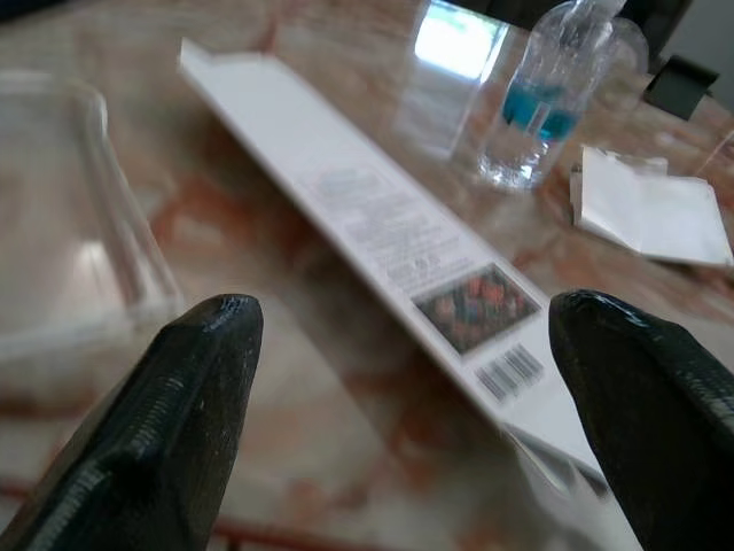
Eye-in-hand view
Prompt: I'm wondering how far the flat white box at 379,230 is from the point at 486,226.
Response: About 0.105 m, straight-line.

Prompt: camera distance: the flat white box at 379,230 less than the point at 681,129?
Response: yes

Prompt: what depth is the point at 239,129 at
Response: That's 0.221 m.

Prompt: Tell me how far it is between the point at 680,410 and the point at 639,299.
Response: Close to 0.234 m.

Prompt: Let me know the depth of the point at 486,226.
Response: I'd say 0.279 m.

